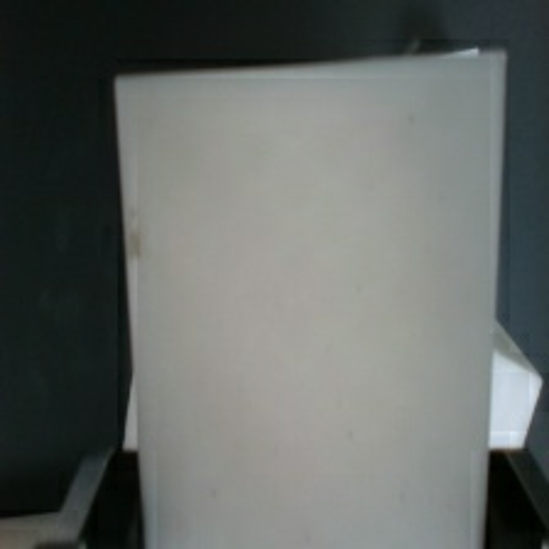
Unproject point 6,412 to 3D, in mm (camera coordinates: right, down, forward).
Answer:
(-193, 57, 274)

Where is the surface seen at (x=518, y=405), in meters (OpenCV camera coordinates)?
(0.158, 0.050, 0.255)

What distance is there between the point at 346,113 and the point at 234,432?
0.126 ft

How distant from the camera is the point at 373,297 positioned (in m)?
0.07

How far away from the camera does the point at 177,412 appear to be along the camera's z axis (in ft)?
0.24

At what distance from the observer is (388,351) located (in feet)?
0.23

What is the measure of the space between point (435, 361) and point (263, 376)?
1.25 inches

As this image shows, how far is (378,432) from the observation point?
0.07 metres

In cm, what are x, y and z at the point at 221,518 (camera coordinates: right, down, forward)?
(-1.1, 2.7, 7.4)

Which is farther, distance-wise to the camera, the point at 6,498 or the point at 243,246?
the point at 6,498

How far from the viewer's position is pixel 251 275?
2.71 inches

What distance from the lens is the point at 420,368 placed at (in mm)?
72

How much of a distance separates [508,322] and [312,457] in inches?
9.01

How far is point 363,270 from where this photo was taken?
6.9cm

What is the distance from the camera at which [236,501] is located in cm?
7.4

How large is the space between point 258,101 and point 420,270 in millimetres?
33

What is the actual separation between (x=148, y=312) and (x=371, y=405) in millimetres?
42

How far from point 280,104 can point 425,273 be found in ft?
0.10

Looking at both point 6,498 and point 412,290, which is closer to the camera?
point 412,290

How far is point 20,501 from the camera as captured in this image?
28.4 cm
